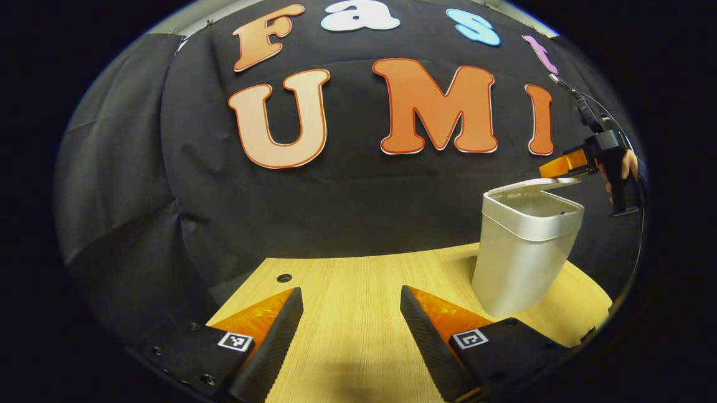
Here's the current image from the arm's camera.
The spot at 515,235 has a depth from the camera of 27 centimeters.
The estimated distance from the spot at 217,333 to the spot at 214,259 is 68 centimeters.
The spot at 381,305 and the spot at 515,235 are 37 centimeters apart.
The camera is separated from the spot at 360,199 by 56 centimeters.
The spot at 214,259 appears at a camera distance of 55 centimeters.
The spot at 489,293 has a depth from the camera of 34 centimeters.
